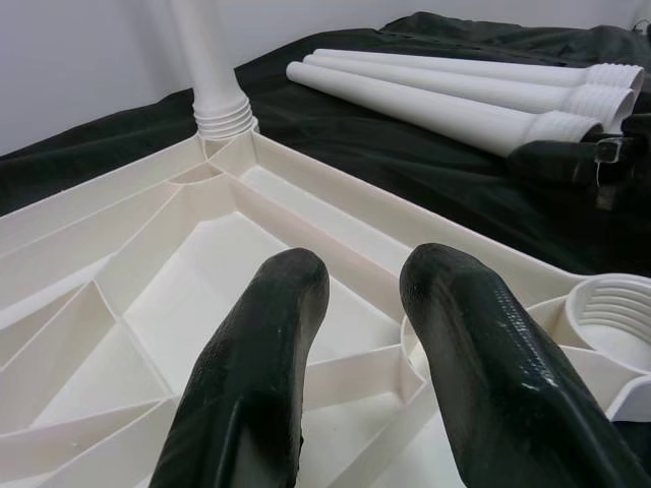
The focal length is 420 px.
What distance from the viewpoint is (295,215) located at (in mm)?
270

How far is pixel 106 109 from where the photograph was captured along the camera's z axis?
0.484m

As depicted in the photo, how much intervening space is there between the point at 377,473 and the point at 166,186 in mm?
248

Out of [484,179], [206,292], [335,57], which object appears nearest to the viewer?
[206,292]

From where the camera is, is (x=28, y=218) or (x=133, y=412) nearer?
(x=133, y=412)

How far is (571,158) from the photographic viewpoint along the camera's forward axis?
244 mm

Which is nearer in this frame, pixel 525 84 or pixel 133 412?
pixel 133 412

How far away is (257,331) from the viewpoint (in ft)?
0.211

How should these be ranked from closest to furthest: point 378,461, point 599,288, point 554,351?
point 554,351 → point 378,461 → point 599,288

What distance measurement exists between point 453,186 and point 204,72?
21.2 cm

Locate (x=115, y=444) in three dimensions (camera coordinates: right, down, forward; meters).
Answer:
(-0.081, 0.077, 0.156)

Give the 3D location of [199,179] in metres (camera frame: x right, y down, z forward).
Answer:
(-0.102, -0.049, 0.326)

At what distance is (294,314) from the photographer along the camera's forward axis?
0.229 feet

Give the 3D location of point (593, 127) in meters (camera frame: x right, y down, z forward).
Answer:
(0.186, -0.081, 0.292)

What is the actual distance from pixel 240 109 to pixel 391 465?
29.4 cm

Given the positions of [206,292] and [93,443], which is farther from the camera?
[206,292]

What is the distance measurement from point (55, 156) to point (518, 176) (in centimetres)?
42.2

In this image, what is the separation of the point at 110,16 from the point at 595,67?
1.609ft

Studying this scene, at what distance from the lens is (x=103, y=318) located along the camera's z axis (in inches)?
9.05

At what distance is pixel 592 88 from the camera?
0.336m

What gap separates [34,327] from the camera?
8.57 inches

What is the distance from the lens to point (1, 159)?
42.5 cm

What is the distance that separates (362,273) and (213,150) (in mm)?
188
